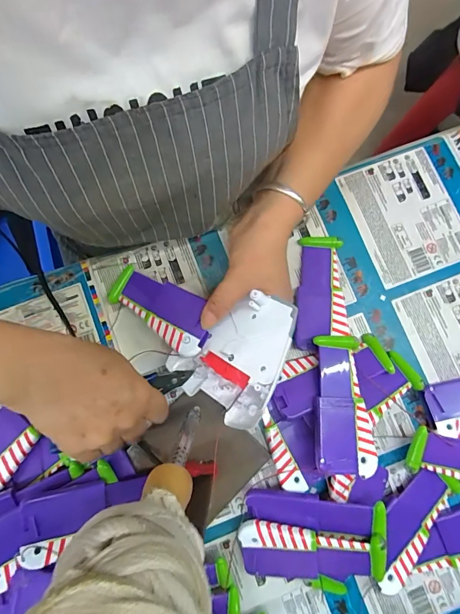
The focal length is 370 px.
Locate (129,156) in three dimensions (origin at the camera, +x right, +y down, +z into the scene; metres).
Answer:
(-0.067, -0.101, 0.250)

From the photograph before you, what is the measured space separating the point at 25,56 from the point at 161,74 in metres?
0.07

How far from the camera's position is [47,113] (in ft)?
0.70

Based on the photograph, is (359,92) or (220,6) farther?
(359,92)

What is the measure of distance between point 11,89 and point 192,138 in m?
0.10

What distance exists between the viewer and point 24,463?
13.32 inches

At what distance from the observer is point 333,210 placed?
0.40 m

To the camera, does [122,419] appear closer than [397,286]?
Yes

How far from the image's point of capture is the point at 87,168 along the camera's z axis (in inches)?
9.60

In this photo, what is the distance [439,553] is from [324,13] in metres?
0.44

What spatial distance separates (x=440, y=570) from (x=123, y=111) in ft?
1.49

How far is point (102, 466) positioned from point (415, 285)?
35.5 cm

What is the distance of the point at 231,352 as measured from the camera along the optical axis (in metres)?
0.32

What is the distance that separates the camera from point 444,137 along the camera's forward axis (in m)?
0.42

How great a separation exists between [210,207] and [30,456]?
278mm

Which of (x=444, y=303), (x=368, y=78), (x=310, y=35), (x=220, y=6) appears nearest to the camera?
(x=220, y=6)

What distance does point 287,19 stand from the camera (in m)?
0.21

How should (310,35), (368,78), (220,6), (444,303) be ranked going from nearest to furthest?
(220,6), (310,35), (368,78), (444,303)

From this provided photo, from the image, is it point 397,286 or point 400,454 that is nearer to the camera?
point 400,454

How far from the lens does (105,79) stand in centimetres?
21.1

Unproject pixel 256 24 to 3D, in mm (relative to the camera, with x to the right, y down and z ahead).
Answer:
(15, -161, 212)

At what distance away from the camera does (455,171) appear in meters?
0.41

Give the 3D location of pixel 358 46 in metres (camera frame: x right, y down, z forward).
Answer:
(0.101, -0.204, 0.291)
